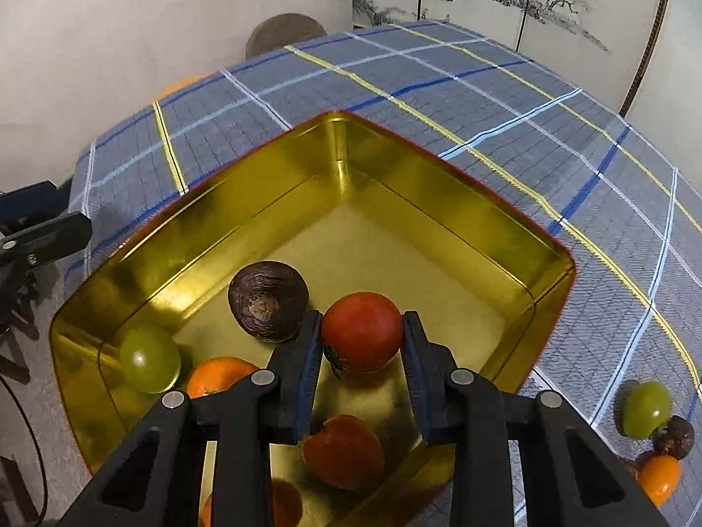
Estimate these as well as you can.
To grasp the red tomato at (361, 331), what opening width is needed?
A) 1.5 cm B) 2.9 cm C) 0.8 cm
B)
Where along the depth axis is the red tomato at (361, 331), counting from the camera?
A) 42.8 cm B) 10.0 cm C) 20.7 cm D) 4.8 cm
B)
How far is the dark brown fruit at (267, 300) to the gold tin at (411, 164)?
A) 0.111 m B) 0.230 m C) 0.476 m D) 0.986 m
A)
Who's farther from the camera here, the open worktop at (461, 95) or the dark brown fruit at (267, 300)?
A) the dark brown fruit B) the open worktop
B)
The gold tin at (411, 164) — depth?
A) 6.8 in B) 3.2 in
A)
